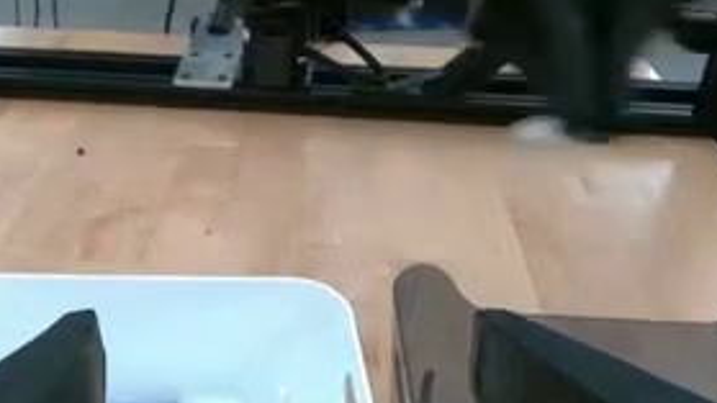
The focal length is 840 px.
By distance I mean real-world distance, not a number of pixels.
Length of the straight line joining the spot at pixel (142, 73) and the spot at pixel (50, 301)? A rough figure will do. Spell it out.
four hundred two millimetres
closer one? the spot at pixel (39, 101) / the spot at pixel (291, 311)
the spot at pixel (291, 311)
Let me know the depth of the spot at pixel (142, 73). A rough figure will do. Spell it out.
seven hundred fifteen millimetres
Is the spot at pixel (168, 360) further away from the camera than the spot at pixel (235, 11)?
nope
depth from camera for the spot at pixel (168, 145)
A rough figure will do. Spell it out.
six hundred thirty-three millimetres
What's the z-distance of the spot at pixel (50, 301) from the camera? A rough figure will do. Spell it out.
three hundred forty-nine millimetres
